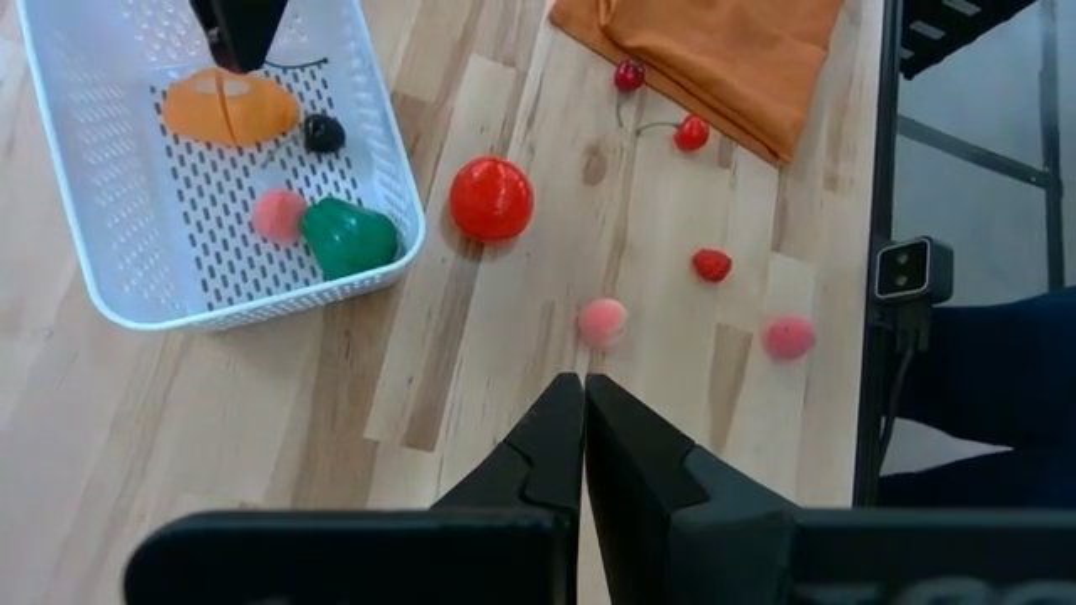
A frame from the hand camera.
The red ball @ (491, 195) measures 5.2 cm across.
